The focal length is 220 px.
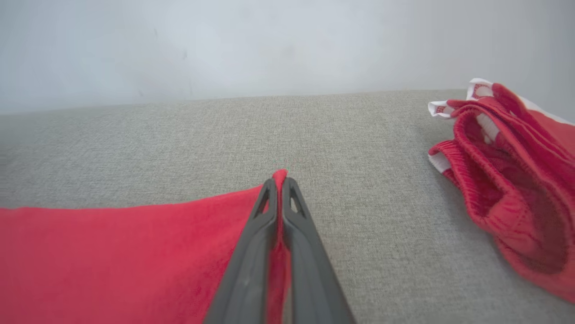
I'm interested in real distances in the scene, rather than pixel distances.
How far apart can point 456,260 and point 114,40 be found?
51.2cm

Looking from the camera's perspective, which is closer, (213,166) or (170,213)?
(170,213)

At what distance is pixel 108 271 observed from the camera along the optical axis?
0.137 m

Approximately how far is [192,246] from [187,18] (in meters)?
0.339

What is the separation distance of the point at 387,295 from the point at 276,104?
228 millimetres

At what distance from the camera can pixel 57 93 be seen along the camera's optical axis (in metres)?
0.410

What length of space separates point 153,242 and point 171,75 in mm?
343

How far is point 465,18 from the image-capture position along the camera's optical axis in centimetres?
33.2

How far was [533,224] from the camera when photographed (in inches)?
4.37

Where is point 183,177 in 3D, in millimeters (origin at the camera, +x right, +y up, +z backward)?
(-88, -15, -190)

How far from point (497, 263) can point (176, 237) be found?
8.48 inches

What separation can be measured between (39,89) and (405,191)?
63.7cm

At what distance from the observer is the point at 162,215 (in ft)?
0.523

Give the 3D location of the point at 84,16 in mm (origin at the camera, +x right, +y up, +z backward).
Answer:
(-308, 219, -319)

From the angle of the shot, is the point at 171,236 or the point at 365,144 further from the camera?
the point at 365,144

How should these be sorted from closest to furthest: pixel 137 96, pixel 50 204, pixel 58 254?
pixel 58 254 < pixel 50 204 < pixel 137 96

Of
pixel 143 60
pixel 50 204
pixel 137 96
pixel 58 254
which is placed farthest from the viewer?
pixel 137 96

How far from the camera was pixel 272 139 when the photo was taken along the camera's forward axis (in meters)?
0.229

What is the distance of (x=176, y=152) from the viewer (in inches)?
8.41

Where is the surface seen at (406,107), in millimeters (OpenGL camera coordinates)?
(149, 66, -273)

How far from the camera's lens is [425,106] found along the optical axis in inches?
10.65

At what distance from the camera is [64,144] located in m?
0.227

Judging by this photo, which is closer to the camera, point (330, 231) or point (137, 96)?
point (330, 231)
